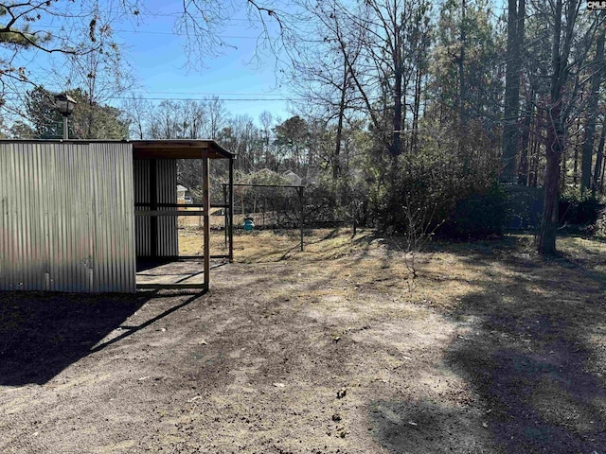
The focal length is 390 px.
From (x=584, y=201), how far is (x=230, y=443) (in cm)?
1599

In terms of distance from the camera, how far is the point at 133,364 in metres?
3.45

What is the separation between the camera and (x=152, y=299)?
5.49 metres

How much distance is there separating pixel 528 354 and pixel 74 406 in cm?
391

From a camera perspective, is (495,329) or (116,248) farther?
(116,248)

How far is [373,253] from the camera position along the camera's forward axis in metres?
9.73

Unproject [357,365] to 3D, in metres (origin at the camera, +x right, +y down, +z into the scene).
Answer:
(0.48, 1.23, 3.43)

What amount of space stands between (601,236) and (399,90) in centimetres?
853

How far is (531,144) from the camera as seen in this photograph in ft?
53.7

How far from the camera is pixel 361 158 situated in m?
16.2

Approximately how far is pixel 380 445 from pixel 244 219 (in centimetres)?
1358

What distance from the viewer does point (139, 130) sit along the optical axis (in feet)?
105

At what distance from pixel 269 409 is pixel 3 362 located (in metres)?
2.56

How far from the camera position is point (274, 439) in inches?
91.7

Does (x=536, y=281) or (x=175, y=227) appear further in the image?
(x=175, y=227)

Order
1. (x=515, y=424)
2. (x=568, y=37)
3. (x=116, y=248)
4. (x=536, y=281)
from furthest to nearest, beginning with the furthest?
(x=568, y=37), (x=536, y=281), (x=116, y=248), (x=515, y=424)

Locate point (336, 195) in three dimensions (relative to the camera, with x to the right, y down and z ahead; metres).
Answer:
(1.37, -1.29, 15.84)

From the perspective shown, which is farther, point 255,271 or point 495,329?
point 255,271

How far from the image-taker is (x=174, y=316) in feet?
15.8

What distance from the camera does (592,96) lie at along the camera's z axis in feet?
28.0

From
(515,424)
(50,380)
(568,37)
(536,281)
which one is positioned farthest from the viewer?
(568,37)

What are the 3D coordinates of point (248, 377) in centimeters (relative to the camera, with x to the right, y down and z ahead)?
(-45, 124, 319)

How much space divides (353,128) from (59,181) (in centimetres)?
1484
